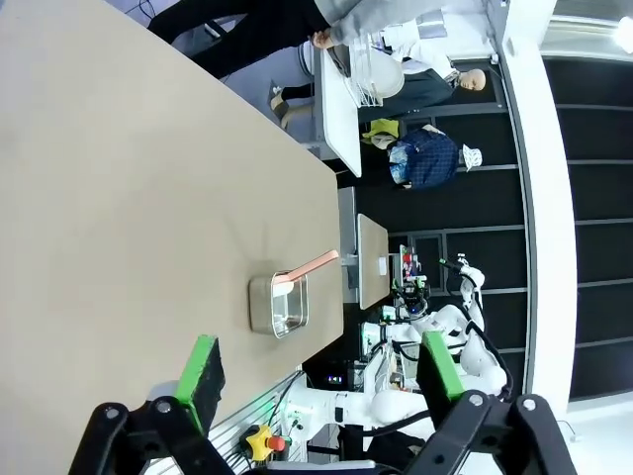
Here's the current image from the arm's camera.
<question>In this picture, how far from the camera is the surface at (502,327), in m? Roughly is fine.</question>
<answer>4.1 meters</answer>
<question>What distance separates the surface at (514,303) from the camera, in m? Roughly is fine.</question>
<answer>4.1 meters</answer>
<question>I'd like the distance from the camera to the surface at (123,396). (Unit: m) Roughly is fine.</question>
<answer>0.4 meters</answer>
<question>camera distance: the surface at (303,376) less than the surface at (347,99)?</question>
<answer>yes</answer>
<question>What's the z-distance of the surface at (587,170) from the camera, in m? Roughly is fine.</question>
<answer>3.4 meters</answer>
